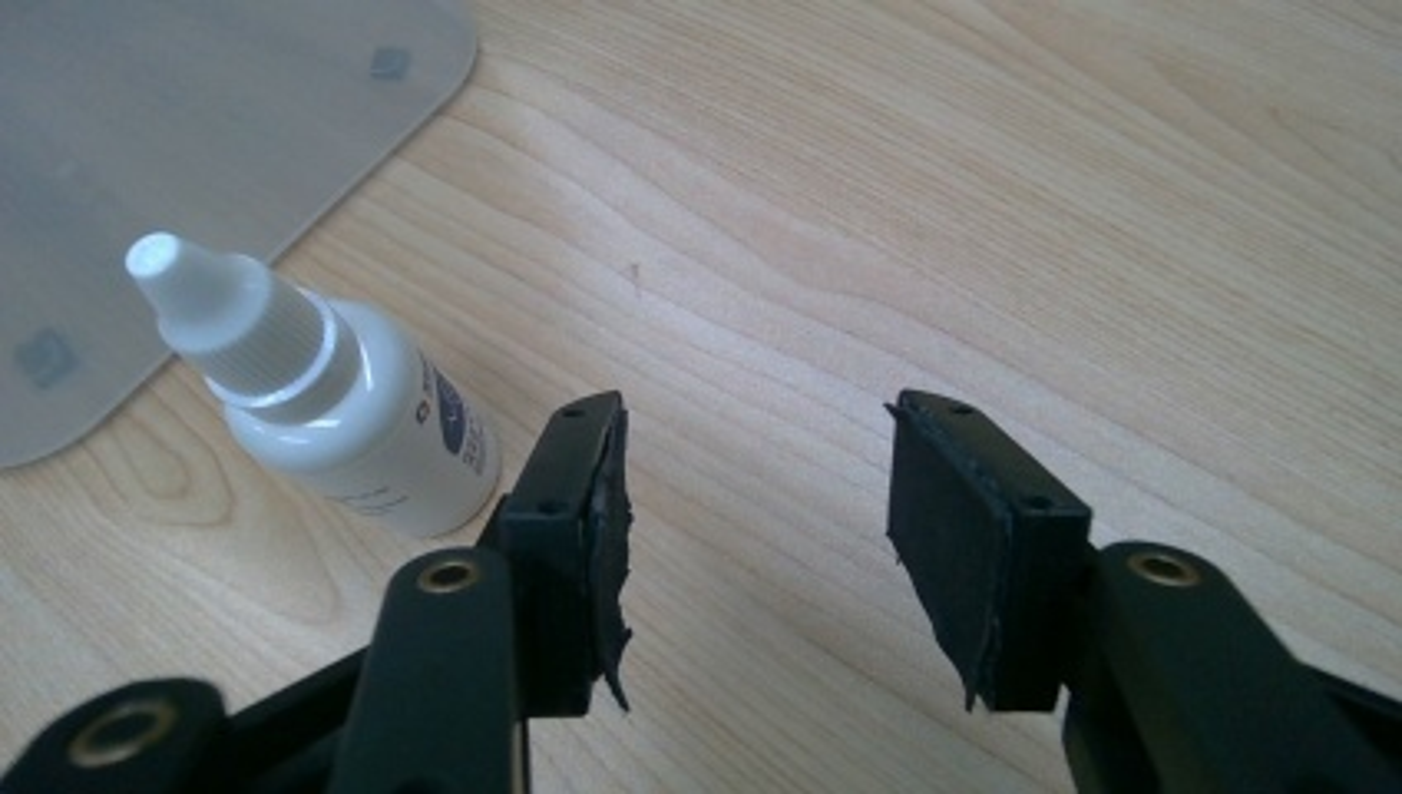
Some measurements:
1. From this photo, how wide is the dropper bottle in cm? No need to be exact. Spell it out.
Three centimetres
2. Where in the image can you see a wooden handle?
Not visible
